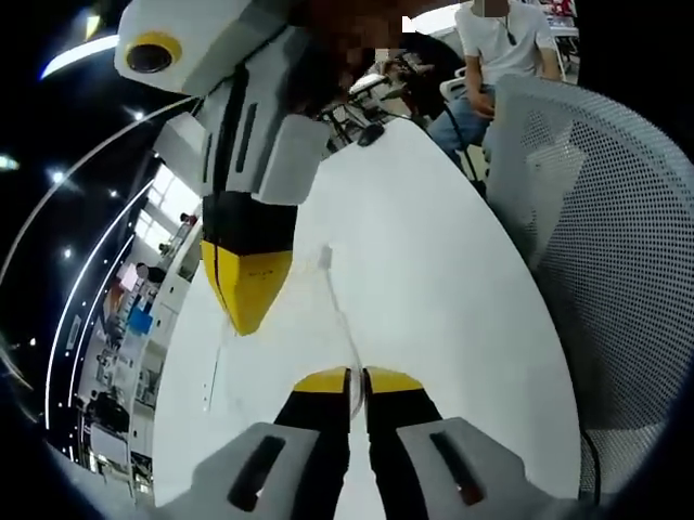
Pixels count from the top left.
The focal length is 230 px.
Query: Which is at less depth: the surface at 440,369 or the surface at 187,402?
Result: The surface at 440,369
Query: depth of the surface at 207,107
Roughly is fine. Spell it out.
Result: Nine centimetres
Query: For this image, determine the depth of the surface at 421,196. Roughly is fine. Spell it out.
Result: Thirty-five centimetres
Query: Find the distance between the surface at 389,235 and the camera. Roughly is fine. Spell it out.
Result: Thirty-four centimetres
